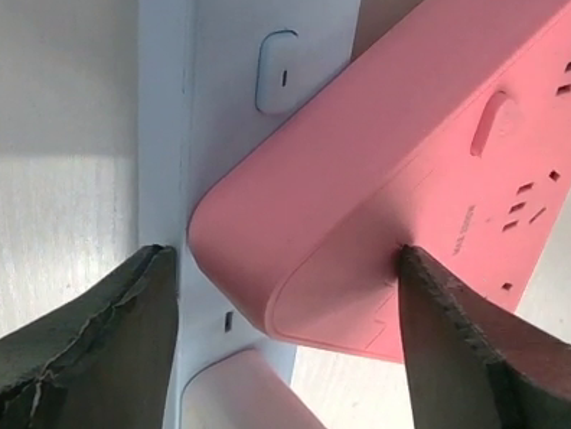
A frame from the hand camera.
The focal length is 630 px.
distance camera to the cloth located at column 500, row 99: no cloth in view
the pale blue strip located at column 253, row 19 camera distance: 120 millimeters
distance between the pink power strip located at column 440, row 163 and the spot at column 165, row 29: 63 millimeters
